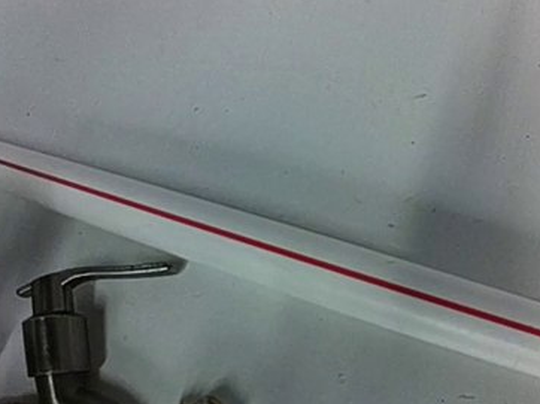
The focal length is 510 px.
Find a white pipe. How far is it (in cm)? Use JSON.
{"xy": [516, 334], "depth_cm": 15.9}
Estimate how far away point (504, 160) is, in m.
0.204
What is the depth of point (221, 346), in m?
0.202
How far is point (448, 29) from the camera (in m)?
0.227
